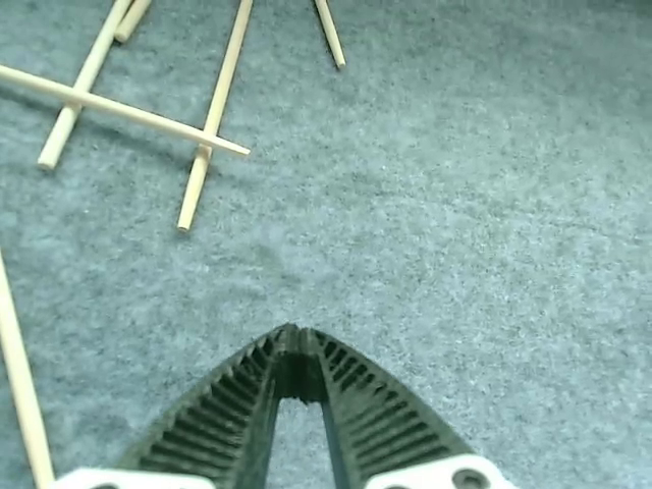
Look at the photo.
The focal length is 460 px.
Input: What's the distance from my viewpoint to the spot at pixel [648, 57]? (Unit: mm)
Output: Approximately 318 mm
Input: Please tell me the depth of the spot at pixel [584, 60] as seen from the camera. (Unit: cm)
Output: Approximately 29.8 cm
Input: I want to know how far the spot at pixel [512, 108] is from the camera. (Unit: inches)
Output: Approximately 10.4 in
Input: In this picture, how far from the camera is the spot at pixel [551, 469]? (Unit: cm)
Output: Approximately 18.7 cm
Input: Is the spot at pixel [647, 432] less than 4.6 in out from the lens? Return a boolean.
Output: False
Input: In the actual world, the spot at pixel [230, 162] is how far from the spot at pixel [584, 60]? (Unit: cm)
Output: Approximately 24.3 cm
